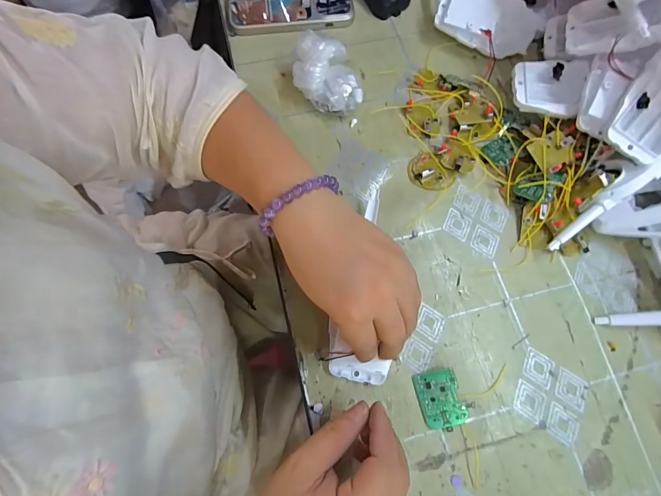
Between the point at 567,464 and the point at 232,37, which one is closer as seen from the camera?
the point at 567,464

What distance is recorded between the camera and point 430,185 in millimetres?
353

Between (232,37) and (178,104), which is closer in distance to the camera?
(178,104)

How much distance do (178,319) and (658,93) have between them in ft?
1.55

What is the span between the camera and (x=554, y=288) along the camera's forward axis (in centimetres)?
32.6

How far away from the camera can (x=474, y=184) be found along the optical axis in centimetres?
35.4

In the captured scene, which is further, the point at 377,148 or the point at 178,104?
the point at 377,148

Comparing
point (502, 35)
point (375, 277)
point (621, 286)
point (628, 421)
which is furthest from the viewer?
point (502, 35)

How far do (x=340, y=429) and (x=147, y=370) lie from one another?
6.56 inches

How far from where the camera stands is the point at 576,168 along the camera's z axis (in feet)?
1.08

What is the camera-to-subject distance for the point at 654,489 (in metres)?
0.28

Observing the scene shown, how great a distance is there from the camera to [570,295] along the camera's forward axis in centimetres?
32.4

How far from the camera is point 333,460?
0.22 metres

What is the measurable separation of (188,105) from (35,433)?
0.22 meters

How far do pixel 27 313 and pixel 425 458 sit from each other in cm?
28.8

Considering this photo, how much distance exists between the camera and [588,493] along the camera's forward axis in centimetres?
27.3

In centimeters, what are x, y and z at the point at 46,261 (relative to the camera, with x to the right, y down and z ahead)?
(-16.7, 0.8, 20.4)

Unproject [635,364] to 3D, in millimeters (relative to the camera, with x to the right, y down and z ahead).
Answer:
(268, 102, 305)

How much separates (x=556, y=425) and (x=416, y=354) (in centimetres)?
12.5

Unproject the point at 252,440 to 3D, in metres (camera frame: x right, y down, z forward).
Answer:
(-0.084, 0.207, 0.374)

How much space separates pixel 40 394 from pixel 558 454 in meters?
0.36

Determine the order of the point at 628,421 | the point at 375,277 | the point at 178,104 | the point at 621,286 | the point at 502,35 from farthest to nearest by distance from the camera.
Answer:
the point at 502,35, the point at 621,286, the point at 628,421, the point at 178,104, the point at 375,277

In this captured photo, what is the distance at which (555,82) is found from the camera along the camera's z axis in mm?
364
